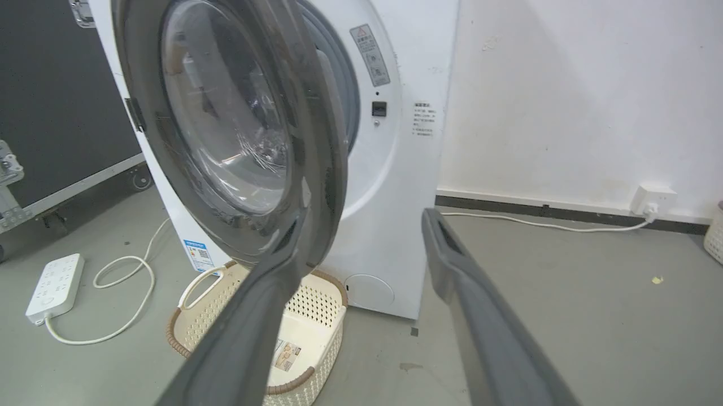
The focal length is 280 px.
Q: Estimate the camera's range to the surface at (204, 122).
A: It's 50.3 cm away.
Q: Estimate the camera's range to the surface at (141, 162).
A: It's 121.0 cm away.
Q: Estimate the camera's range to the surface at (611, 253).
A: It's 81.0 cm away.
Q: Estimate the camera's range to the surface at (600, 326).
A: It's 61.4 cm away.
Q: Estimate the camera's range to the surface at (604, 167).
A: It's 84.8 cm away.
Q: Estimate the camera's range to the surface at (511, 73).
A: It's 79.0 cm away.
